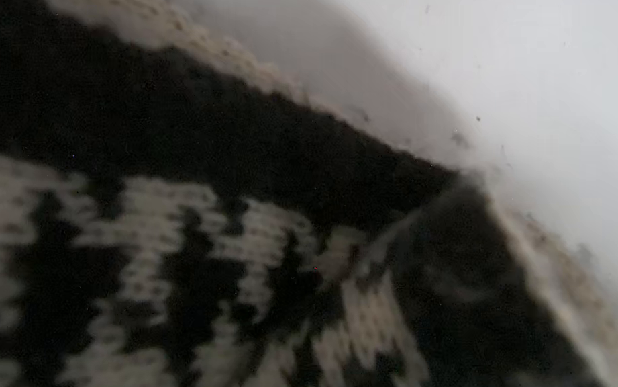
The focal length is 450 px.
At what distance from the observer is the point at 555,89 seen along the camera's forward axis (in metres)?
0.164

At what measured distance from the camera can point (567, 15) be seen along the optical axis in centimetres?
16.4

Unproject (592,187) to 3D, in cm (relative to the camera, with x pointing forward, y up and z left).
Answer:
(19.1, 0.3, -12.2)

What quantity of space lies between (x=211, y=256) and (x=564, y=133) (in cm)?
14.9

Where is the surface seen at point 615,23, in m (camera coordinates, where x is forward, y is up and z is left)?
(0.188, 0.069, -0.133)

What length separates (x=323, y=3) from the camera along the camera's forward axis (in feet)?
0.327

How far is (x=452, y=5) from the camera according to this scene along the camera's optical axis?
0.125 meters

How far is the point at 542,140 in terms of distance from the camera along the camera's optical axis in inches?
6.39

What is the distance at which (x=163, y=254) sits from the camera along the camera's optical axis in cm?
8.2

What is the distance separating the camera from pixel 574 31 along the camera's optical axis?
6.59 inches

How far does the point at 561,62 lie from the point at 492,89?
0.046m

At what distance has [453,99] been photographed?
130mm

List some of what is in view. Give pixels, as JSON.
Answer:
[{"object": "scarf", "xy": [96, 292]}]
